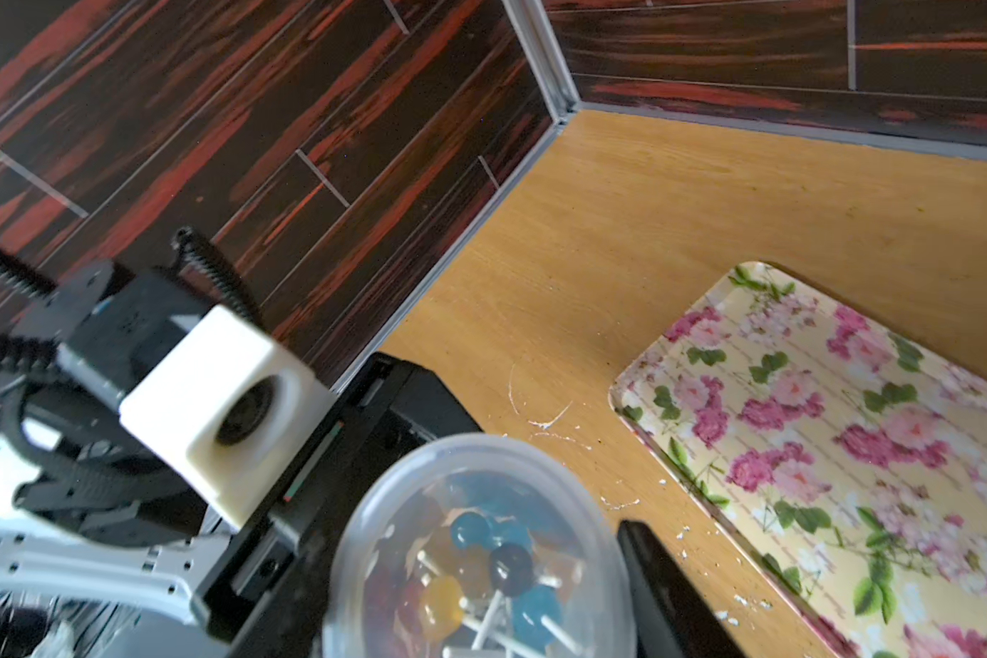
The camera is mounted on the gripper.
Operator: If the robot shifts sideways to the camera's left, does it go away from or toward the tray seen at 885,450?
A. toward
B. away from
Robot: B.
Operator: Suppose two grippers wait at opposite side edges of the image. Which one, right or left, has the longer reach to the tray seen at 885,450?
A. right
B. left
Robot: B.
